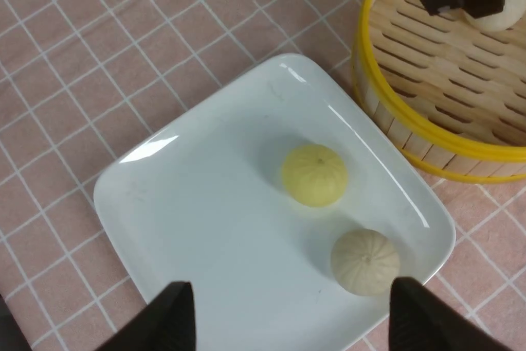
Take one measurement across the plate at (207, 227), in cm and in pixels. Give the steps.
True span ≈ 24.9 cm
Edge pixels: (189, 110), (357, 339)
Span in pixels = √((357 - 189)² + (339 - 110)²) = 284 px
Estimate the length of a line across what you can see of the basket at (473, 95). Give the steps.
True span ≈ 14.6 cm
Edge pixels: (471, 27), (471, 182)
Span in pixels = 182 - 27 = 155 px
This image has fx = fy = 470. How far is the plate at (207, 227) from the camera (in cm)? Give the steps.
Distance from the camera = focal length · true span / span in pixels = 470 · 24.9 / 284 = 41.2 cm
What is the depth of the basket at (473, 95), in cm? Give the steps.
Distance from the camera = focal length · true span / span in pixels = 470 · 14.6 / 155 = 44.3 cm
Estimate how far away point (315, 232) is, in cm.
40.4
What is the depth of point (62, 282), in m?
0.410
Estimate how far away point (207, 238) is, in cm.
41.0
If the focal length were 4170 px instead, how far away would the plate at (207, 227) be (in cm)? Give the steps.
Distance from the camera = focal length · true span / span in pixels = 4170 · 24.9 / 284 = 365.6 cm
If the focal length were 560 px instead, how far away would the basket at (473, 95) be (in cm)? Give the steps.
Distance from the camera = focal length · true span / span in pixels = 560 · 14.6 / 155 = 52.7 cm
